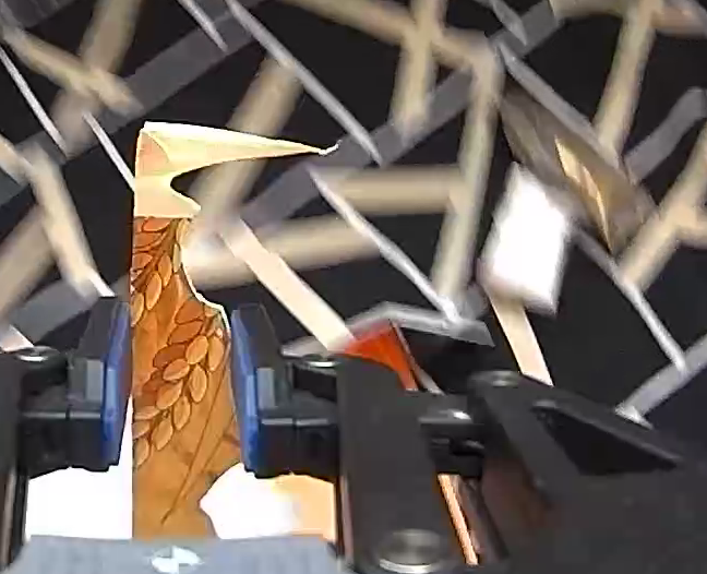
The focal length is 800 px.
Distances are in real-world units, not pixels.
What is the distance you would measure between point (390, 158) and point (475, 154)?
0.032 metres

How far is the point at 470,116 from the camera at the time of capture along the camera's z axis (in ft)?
1.002

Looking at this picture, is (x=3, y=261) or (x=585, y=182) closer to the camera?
(x=585, y=182)

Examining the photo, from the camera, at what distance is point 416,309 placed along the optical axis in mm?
278

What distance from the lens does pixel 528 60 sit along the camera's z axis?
312 millimetres

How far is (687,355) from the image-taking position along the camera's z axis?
26.0 centimetres

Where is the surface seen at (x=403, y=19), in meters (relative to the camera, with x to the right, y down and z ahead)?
(0.023, -0.110, 0.328)

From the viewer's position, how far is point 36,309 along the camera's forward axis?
0.955 ft

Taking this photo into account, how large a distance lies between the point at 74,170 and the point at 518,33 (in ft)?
0.626

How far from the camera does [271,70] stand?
0.324 m

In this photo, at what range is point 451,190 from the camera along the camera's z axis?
294mm

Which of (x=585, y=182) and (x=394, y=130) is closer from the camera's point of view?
(x=585, y=182)

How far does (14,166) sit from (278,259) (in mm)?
124

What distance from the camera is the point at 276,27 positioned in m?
0.334

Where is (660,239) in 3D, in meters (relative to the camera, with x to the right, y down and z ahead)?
(0.110, -0.012, 0.276)

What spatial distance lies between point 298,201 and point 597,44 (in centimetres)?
13.8

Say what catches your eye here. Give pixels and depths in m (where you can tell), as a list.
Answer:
- torn orange-patterned wrapper (178, 302)
- black-and-cream tablecloth (680, 106): 0.295 m
